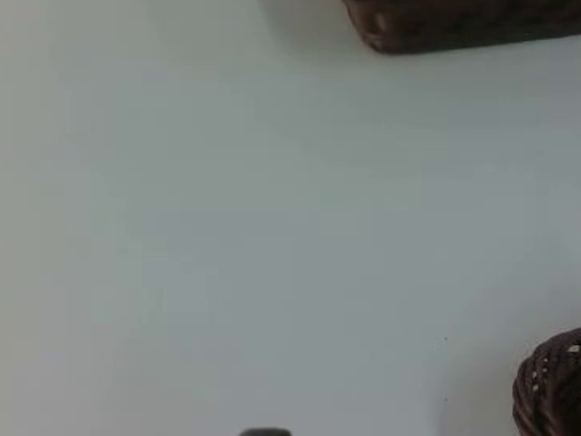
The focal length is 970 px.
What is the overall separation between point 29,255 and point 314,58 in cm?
20.8

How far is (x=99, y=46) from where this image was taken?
1.939 feet

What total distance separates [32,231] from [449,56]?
26.7 centimetres

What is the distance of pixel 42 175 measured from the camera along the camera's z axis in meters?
0.53

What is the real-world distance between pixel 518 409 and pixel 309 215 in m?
0.17

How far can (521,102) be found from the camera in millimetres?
573

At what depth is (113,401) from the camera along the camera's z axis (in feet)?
1.49

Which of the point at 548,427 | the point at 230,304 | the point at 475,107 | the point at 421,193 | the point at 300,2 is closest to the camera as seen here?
the point at 548,427

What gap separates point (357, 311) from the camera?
48.7 centimetres

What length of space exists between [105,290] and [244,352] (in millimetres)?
79

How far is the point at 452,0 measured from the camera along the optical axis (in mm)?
530

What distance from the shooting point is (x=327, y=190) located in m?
0.53

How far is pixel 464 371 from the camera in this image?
469 mm

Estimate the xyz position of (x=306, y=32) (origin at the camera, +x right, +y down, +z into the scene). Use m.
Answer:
(0.010, -0.114, 0.603)

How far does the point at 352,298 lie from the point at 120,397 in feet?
0.41

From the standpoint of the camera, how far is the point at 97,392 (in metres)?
0.46

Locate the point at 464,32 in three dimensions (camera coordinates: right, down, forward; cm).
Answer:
(10.2, -10.9, 57.7)

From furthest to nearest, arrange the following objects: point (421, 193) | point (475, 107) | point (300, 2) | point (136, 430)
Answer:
point (300, 2), point (475, 107), point (421, 193), point (136, 430)

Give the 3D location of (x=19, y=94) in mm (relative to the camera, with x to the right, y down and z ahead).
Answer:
(-157, -72, 566)

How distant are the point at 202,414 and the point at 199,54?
23.5 cm

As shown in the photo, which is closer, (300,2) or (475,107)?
(475,107)

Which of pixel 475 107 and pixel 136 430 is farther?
pixel 475 107

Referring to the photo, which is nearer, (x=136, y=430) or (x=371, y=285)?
(x=136, y=430)
